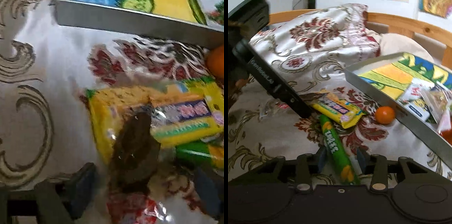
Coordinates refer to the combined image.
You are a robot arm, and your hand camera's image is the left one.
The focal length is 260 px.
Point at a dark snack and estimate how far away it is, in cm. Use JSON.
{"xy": [132, 154], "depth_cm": 15.9}
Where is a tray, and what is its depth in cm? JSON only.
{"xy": [145, 23], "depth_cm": 21.7}
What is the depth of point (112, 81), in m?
0.198
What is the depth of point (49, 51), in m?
0.198
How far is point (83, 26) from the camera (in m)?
0.220
